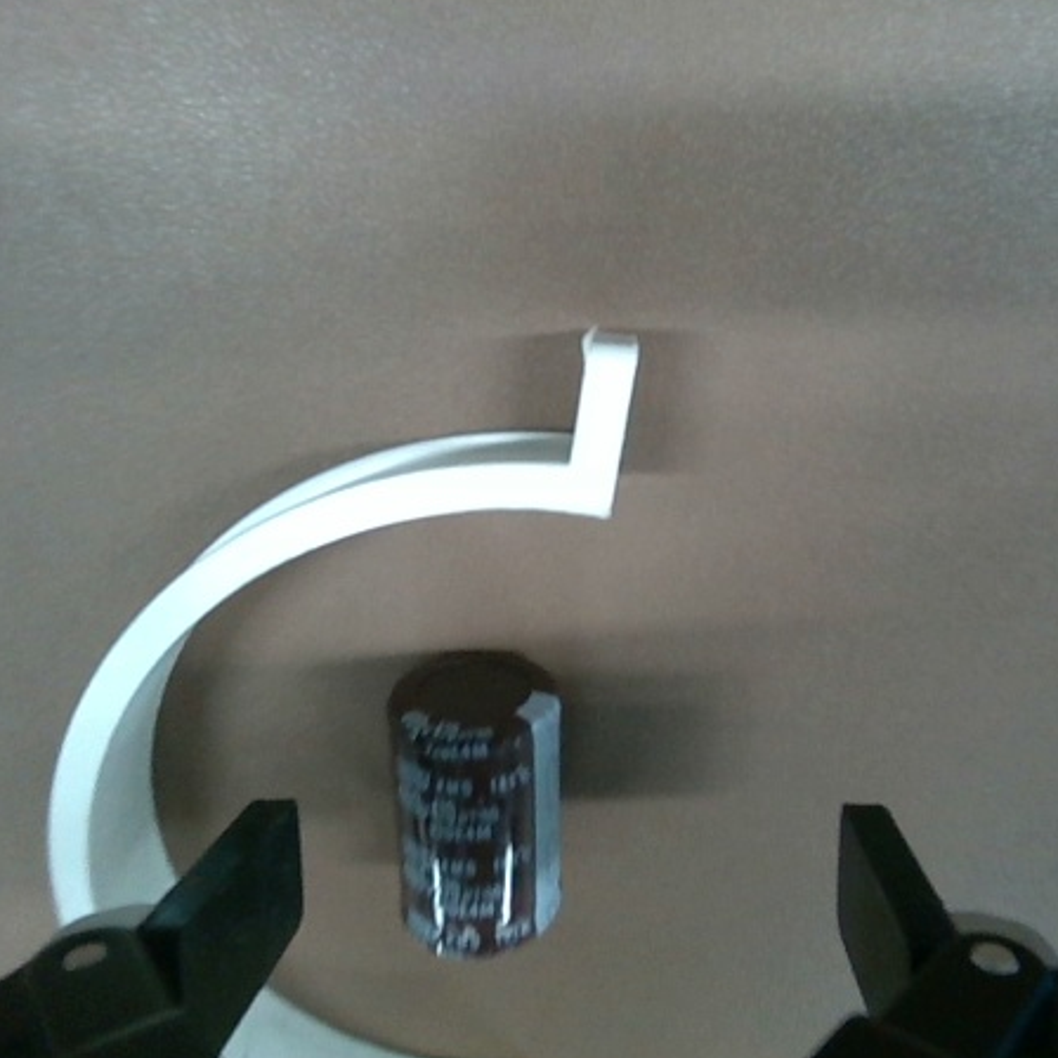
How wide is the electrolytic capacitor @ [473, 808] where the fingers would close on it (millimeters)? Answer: 27
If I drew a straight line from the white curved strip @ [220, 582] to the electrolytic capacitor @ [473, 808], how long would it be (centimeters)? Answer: 5
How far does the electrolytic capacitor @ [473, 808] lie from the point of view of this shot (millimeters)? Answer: 151
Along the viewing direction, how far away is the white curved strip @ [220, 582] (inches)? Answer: 5
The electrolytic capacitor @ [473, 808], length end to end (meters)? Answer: 0.05
